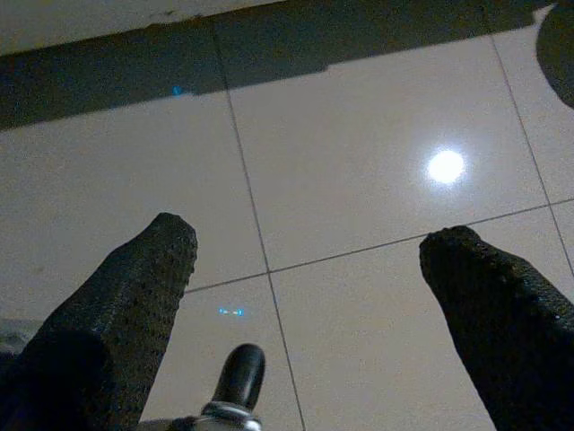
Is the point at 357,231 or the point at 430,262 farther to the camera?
the point at 357,231

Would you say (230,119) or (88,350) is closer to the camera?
(88,350)

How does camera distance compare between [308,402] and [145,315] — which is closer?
[145,315]

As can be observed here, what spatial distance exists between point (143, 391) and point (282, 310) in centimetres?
60.7

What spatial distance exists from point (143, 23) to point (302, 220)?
1.560 feet

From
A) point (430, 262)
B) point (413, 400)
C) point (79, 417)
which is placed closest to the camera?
point (79, 417)

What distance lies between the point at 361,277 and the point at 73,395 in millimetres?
648

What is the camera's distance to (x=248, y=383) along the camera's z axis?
1.889 feet

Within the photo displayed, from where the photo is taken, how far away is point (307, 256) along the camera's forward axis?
67.7 cm

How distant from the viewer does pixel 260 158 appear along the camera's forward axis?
2.324ft

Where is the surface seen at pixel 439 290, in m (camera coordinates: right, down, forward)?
(0.041, 0.020, 0.095)

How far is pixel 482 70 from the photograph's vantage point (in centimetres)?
76.4

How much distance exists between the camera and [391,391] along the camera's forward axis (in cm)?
63.0

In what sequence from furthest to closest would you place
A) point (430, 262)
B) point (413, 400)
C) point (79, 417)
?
1. point (413, 400)
2. point (430, 262)
3. point (79, 417)

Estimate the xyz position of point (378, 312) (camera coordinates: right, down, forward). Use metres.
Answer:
(0.168, 0.180, 0.655)

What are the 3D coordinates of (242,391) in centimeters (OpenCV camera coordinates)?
(-6.8, 27.9, 56.1)

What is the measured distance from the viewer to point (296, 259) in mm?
675

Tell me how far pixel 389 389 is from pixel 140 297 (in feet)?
2.193

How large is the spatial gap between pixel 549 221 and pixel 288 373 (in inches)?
23.29

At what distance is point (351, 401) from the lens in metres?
0.630

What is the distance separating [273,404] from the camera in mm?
635

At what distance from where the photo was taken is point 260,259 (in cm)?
67.5

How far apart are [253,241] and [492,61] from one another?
0.641m
